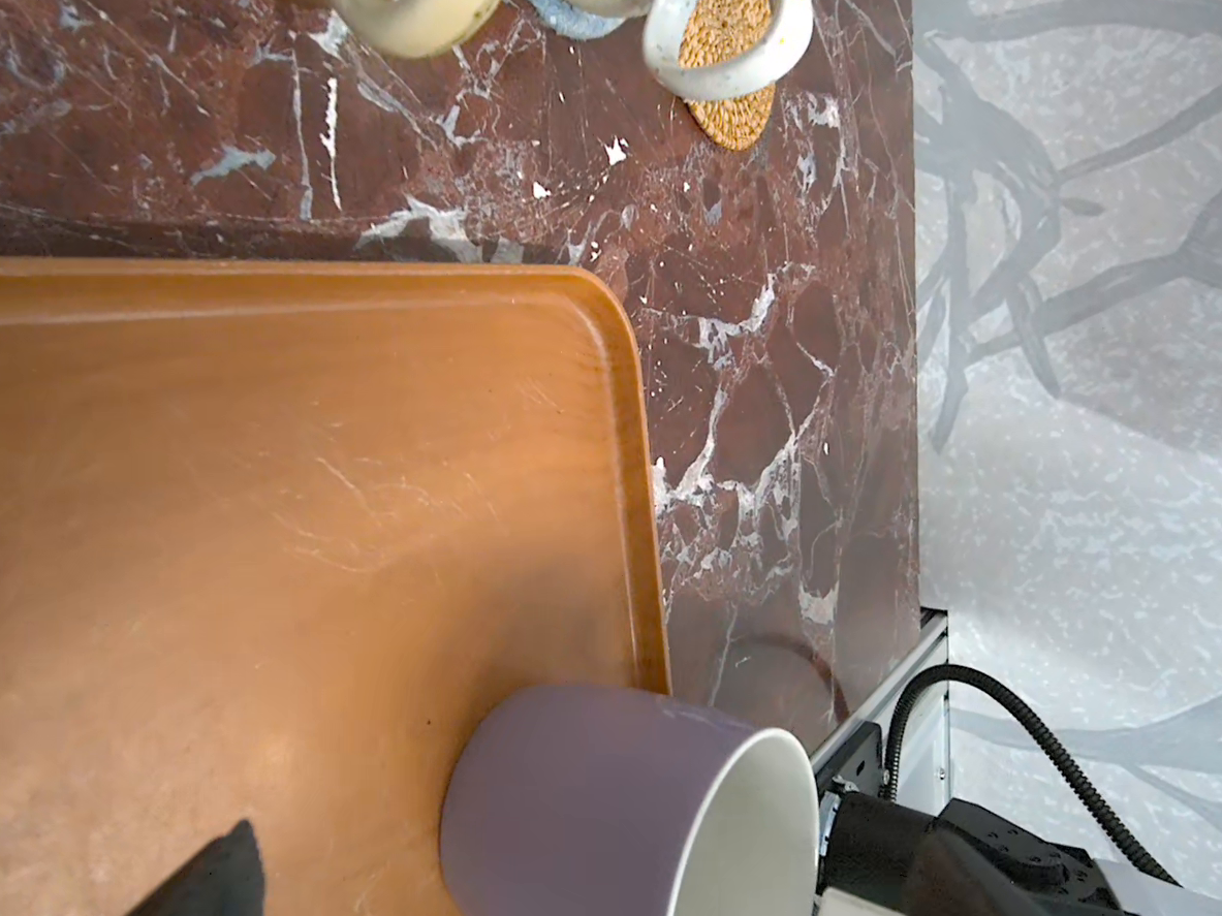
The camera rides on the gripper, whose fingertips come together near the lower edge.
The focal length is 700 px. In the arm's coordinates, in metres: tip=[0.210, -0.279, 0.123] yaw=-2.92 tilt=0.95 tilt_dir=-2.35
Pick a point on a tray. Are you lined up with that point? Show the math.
Tray: pixel (80, 560)
Going straight down, the gripper lands at: (218, 707)
Gap right in the picture ≈ -0.027 m
Gap up in the picture ≈ 0.035 m
Picture right, in the arm's axes = (cos(yaw), sin(yaw)) = (cos(-2.92), sin(-2.92)) = (-0.976, -0.220)
Picture up, in the arm's axes = (-sin(yaw), cos(yaw)) = (0.220, -0.976)
Move = gap right × picture right + gap up × picture up = -0.027 × (-0.976, -0.220) + 0.035 × (0.220, -0.976) = (0.034, -0.028) m
Target = tip + move = (0.210, -0.279) + (0.034, -0.028) = (0.244, -0.307) m
Length of the move = √(0.034² + (-0.028)²) = 0.044 m
Lined up (within 0.02 m)? 0.044 ≥ 0.02, so no
